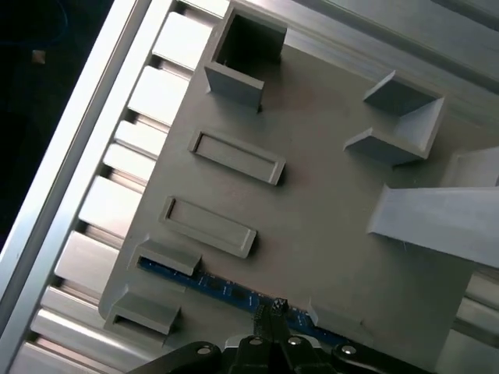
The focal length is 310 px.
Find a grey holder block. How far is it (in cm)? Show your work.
Location: (242, 156)
Opposite edges: (192, 137), (280, 172)
Size in pixels = √((280 - 192)² + (172 - 137)²) = 95 px
Real size ≈ 5.7 cm
Depth = focal length × real size / size in pixels = 310 × 5.7 / 95 = 18.6 cm
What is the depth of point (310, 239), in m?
0.20
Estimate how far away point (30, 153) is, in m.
1.00
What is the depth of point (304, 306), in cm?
19.8
